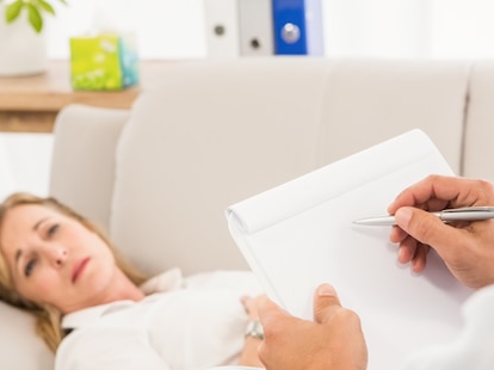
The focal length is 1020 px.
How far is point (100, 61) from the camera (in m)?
2.404
